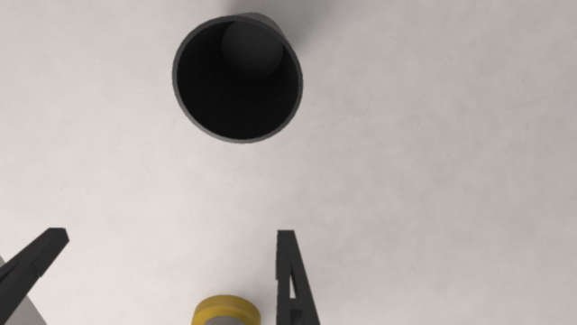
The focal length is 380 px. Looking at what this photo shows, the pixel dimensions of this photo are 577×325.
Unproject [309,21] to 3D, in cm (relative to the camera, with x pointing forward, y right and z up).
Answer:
(31.6, 1.8, 11.8)

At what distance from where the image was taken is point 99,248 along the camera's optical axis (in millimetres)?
445

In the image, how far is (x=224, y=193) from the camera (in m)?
0.404

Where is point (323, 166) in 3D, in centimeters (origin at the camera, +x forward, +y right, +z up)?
(38.6, 3.6, -0.4)

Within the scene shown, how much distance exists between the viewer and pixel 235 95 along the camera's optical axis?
0.307 m

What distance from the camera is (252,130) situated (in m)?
0.268

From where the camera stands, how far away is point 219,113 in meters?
0.277

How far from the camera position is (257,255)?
1.469 feet

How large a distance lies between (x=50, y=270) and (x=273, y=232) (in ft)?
0.927

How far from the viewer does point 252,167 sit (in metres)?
0.387

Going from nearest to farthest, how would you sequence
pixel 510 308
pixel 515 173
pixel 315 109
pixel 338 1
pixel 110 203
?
pixel 338 1 < pixel 315 109 < pixel 515 173 < pixel 110 203 < pixel 510 308

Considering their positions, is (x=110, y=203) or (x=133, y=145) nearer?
(x=133, y=145)

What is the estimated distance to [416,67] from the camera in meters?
0.334

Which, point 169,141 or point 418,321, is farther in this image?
point 418,321

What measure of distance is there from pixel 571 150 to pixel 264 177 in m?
0.307

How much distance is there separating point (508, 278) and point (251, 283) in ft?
1.039

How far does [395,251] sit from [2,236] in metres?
0.458
